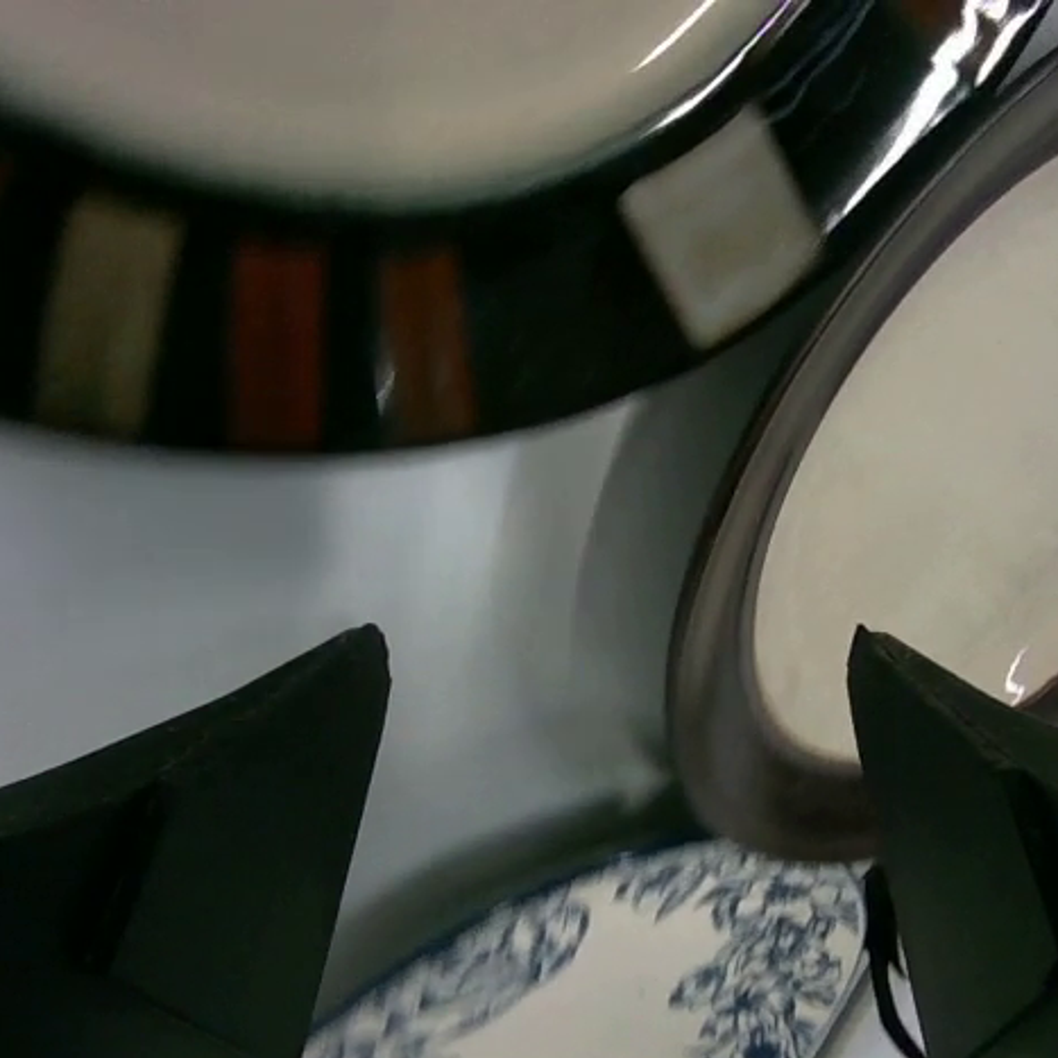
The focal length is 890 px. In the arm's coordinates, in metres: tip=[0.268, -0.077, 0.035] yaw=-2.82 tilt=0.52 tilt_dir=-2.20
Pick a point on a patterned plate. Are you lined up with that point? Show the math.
Patterned plate: pixel (689, 963)
Going straight down, the gripper lands at: (547, 551)
Error right in the image ≈ 0.035 m
Error up in the image ≈ -0.168 m
Image right, in the arm's axes = (cos(yaw), sin(yaw)) = (cos(-2.82), sin(-2.82)) = (-0.949, -0.316)
Image up, in the arm's axes = (-sin(yaw), cos(yaw)) = (0.316, -0.949)
Move = error right × image right + error up × image up = 0.035 × (-0.949, -0.316) + (-0.168) × (0.316, -0.949) = (-0.086, 0.148) m
Goal = tip + move = (0.268, -0.077) + (-0.086, 0.148) = (0.182, 0.071) m
Distance to move = √((-0.086)² + 0.148²) = 0.171 m
Lined up (within 0.02 m)? 0.171 ≥ 0.02, so no
